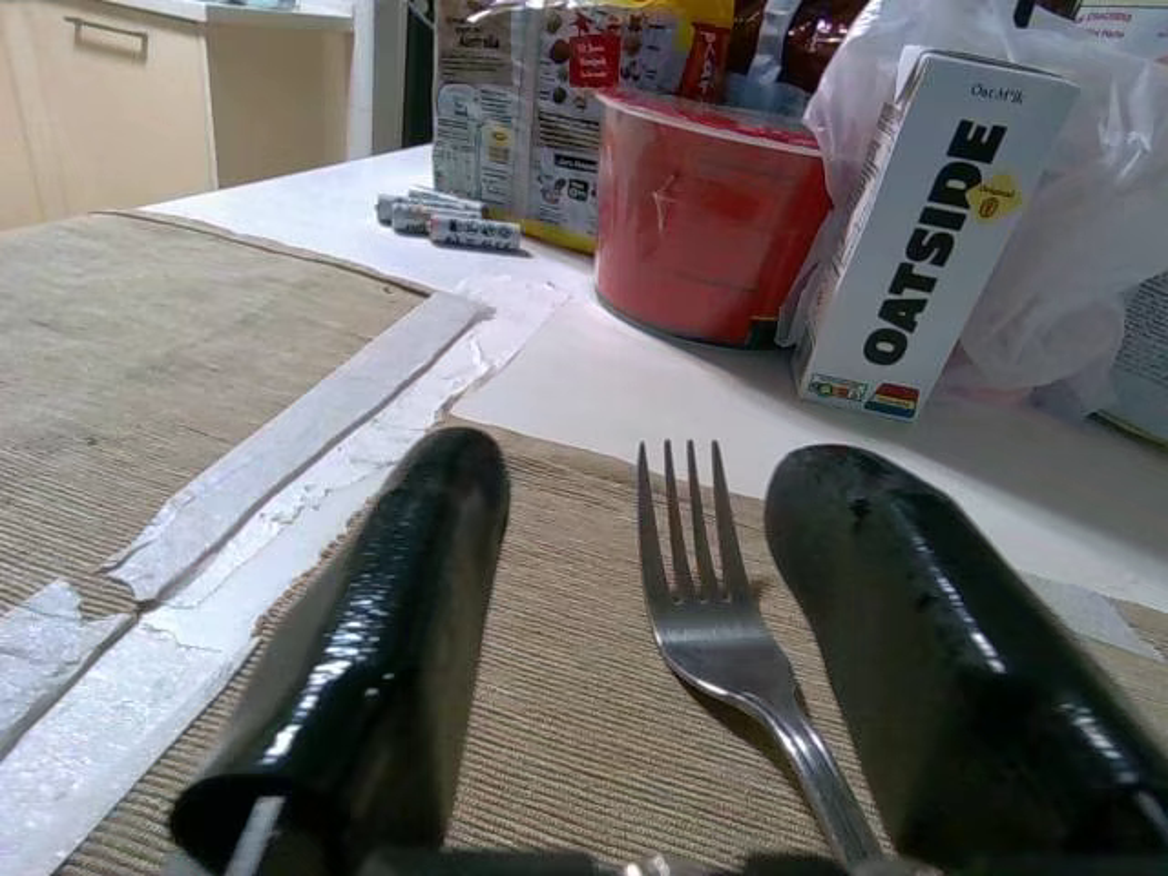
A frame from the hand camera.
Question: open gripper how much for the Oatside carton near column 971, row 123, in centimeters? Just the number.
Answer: 4.8

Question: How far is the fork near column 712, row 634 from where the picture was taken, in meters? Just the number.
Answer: 0.154

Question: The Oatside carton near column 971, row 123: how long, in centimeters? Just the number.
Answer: 11.7

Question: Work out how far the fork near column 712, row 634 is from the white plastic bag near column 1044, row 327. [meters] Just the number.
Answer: 0.184

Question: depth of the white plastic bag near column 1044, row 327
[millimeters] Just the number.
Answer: 256

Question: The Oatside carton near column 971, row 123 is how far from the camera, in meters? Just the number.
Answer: 0.219

